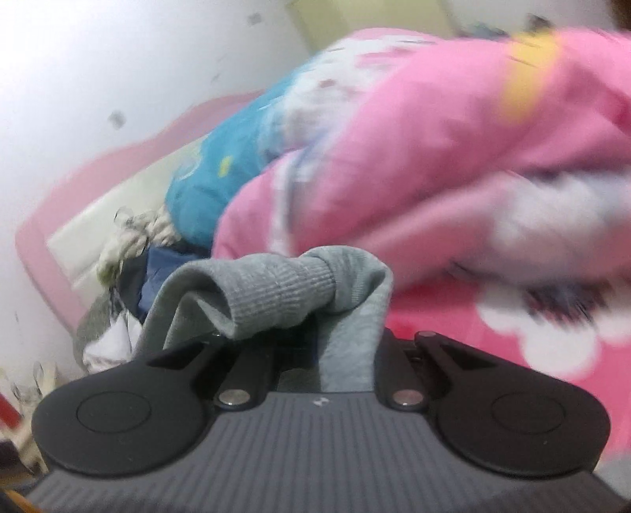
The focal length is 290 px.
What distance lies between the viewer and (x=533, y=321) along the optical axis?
31.3 cm

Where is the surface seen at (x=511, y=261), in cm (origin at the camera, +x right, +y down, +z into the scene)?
(23.5, -0.3, 31.1)

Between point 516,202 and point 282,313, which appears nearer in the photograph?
point 282,313

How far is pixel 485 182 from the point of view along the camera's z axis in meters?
0.310

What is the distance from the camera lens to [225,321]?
0.084 meters

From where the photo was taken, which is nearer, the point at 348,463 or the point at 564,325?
the point at 348,463

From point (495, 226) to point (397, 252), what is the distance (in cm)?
14.1

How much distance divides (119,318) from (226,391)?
849 mm

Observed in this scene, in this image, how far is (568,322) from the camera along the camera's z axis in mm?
275

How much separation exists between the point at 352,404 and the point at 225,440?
3.0 cm

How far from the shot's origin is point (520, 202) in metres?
0.287

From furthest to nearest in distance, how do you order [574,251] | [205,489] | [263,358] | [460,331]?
[460,331]
[574,251]
[263,358]
[205,489]

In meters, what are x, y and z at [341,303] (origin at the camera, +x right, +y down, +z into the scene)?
(0.006, 0.013, 0.099)

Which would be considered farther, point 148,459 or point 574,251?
point 574,251

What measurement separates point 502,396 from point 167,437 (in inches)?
3.08

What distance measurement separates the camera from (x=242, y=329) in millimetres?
79

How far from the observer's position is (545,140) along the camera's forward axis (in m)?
0.239

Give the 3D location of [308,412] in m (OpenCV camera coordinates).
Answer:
(-0.003, 0.034, 0.060)

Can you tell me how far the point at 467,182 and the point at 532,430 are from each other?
0.339 metres

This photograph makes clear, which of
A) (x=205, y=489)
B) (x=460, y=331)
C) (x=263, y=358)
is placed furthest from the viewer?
(x=460, y=331)

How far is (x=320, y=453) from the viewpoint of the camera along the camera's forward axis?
48mm

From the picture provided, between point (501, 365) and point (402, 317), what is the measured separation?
388mm

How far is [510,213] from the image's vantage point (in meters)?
0.293
